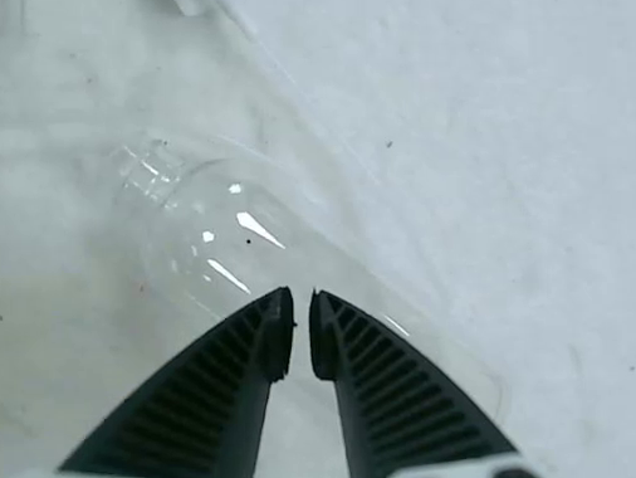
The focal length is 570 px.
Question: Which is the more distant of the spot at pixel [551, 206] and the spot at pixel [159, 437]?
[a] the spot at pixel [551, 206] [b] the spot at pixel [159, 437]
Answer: a

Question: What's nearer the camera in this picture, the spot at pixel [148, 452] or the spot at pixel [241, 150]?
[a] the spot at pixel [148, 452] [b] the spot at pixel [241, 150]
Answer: a

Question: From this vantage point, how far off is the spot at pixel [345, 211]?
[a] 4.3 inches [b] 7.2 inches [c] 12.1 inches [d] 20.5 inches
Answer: b

